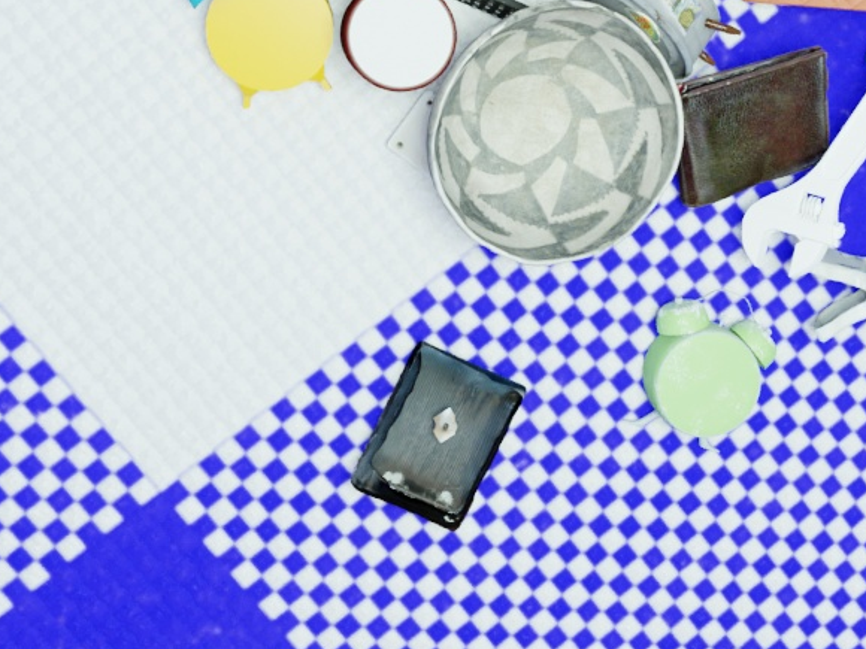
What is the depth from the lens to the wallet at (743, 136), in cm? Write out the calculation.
Opposite edges: (822, 49), (685, 204)
True size across the view ≈ 14.9 cm
Size in the image = √((822 - 685)² + (204 - 49)²) = 207 px
Focal length ≈ 1370 px
Distance = focal length · true size / size in the image = 1370 · 14.9 / 207 = 98.6 cm
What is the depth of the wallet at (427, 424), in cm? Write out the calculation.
Opposite edges: (473, 363), (402, 508)
True size across the view ≈ 11.5 cm
Size in the image = √((473 - 402)² + (508 - 363)²) = 161 px
Distance = focal length · true size / size in the image = 1370 · 11.5 / 161 = 97.9 cm
